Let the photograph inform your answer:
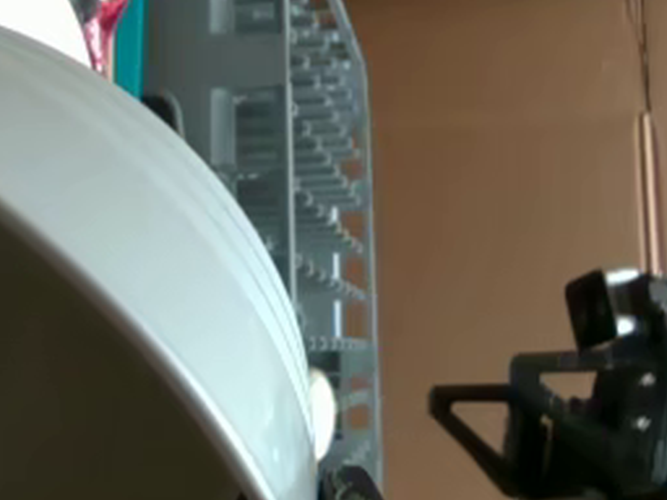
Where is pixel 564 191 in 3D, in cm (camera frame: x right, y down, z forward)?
(30.5, -7.8, 112.8)

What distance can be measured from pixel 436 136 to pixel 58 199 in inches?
43.67

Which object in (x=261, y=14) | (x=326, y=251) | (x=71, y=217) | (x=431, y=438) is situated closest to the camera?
(x=71, y=217)

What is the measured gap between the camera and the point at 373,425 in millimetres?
958

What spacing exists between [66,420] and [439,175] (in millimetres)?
1045

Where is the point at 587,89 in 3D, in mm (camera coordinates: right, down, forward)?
(342, -217, 1140)

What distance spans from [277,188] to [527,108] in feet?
2.358

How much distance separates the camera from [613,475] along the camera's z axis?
407 mm

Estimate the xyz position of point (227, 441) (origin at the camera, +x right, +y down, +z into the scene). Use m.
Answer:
(-0.009, 0.016, 0.072)

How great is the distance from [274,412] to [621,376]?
36.2 cm

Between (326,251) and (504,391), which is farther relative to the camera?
(326,251)

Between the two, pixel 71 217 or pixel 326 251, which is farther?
pixel 326 251

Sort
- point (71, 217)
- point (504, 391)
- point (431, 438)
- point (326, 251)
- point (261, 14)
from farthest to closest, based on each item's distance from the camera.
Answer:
1. point (431, 438)
2. point (326, 251)
3. point (261, 14)
4. point (504, 391)
5. point (71, 217)

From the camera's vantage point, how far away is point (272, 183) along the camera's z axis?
1.686 ft

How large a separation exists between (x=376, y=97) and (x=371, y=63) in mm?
50

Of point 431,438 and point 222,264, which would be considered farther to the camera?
point 431,438

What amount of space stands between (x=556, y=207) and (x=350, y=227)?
0.304 m

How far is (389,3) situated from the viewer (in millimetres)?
1188

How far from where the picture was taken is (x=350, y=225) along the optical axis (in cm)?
100.2

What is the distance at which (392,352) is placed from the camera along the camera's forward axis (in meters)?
1.135

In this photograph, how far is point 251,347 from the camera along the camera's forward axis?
3.38 inches

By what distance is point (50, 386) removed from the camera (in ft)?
0.432

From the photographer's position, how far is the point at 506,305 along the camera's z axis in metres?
1.123
